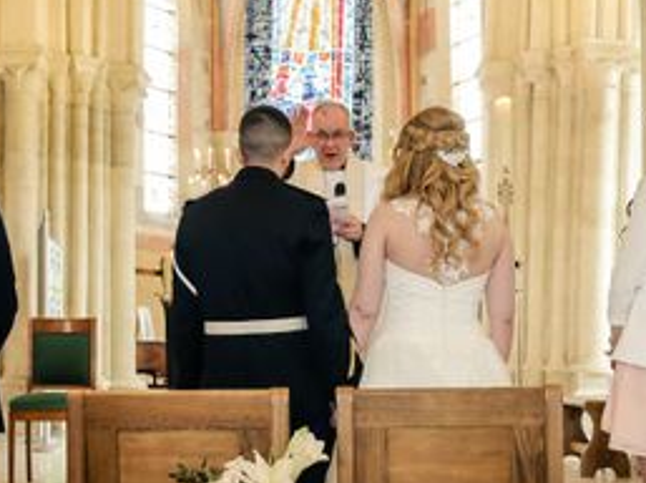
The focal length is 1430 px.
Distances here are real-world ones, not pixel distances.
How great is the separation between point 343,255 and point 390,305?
158cm

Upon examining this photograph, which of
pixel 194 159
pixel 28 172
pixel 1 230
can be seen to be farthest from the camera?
pixel 194 159

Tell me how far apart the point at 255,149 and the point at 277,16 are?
13084 mm

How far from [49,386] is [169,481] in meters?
6.48

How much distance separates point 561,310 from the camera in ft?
50.8

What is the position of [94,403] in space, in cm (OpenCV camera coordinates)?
(-66, 47, 407)

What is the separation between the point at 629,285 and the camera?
15.0ft

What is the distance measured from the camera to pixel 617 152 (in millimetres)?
15891

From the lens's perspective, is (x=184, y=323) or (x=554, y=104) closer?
(x=184, y=323)

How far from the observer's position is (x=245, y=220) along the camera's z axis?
4.43 metres

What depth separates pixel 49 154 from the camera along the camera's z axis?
1619 centimetres

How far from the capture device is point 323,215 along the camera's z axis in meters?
4.46

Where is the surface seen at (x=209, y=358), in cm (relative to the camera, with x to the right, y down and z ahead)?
(-36, 37, 452)

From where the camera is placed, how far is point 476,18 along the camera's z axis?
70.8 ft

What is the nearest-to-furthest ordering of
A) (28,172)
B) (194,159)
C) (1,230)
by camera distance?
(1,230)
(28,172)
(194,159)

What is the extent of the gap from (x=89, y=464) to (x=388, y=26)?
19.5m

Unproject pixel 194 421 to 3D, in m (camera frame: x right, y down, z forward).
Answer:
(-0.37, 0.51, 4.04)

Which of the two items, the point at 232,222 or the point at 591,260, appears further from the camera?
the point at 591,260

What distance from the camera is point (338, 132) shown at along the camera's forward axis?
5.63m

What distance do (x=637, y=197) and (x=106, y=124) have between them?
42.7 feet

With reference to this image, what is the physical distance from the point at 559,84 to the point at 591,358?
313 cm

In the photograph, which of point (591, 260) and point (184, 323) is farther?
point (591, 260)

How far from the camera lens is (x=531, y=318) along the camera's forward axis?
15920 mm
